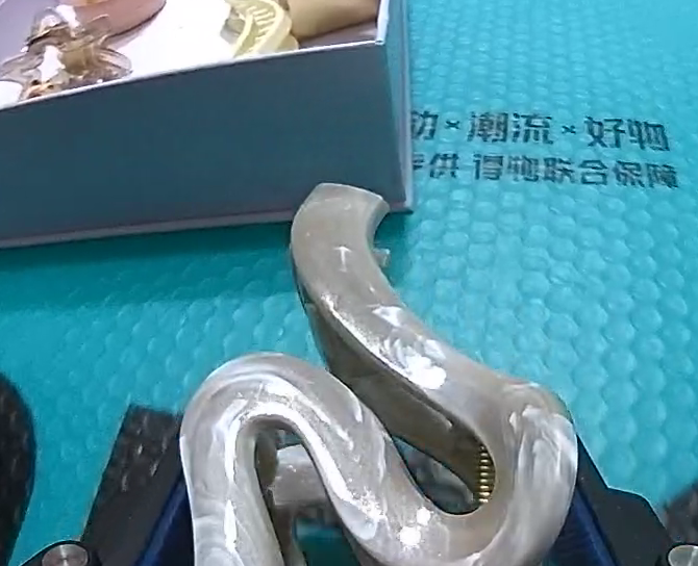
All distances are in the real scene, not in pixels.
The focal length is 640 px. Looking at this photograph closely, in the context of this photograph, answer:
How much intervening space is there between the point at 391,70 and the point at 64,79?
166mm

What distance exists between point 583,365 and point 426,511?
0.08 m

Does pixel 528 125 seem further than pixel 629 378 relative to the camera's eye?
Yes

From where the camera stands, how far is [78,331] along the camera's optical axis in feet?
0.60

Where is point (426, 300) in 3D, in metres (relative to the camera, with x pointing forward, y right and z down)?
(0.171, 0.021, 0.005)

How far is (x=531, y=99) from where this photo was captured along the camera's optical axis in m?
0.21

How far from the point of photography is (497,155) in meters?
0.20

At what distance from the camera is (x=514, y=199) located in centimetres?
18.6

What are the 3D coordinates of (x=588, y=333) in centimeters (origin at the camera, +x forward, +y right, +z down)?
(15.5, 6.1, 1.3)

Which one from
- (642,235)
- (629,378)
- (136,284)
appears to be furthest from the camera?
(136,284)

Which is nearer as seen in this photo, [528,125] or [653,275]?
[653,275]

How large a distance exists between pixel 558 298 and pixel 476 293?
22 millimetres

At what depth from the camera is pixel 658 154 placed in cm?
18.9

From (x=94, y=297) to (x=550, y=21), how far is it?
206mm

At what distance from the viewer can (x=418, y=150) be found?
0.678 ft

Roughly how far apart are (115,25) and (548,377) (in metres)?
0.27

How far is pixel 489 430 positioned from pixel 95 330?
0.444 feet

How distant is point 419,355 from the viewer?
0.331 ft

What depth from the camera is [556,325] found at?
0.16 m

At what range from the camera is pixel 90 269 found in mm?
199

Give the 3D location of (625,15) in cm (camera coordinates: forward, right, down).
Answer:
(23.9, 11.8, -11.5)

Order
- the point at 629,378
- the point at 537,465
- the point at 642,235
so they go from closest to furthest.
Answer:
the point at 537,465, the point at 629,378, the point at 642,235

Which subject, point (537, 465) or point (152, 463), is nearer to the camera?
point (537, 465)
